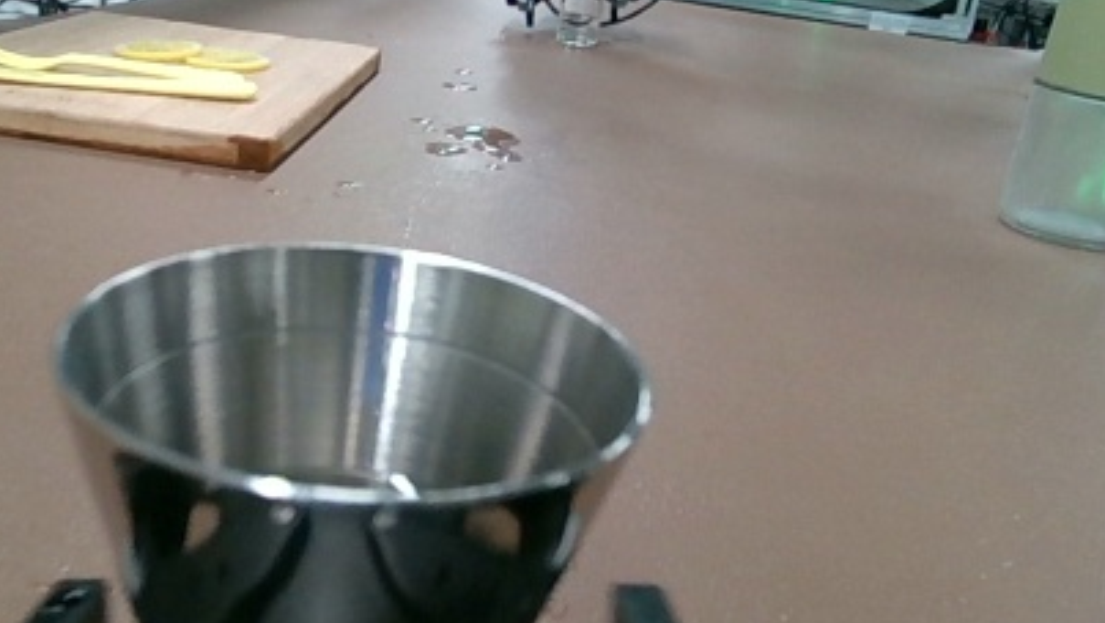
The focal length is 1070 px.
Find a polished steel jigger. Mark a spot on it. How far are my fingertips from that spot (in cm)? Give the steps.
Where the fingertips would meet: at (363, 619), depth ≈ 16.4 cm
Polished steel jigger: at (352, 495), depth ≈ 6.8 cm
Ahead = object depth − fingertip depth = 6.8 − 16.4 = -9.6 cm
Right of the fingertips ≈ 0.5 cm
Down from the fingertips ≈ -4.4 cm
Distance = √(ahead² + right² + down²) = √((-9.6)² + 0.5² + (-4.4)²) = 10.6 cm
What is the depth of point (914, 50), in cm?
148.6
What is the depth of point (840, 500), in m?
0.30
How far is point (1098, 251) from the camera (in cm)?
58.5
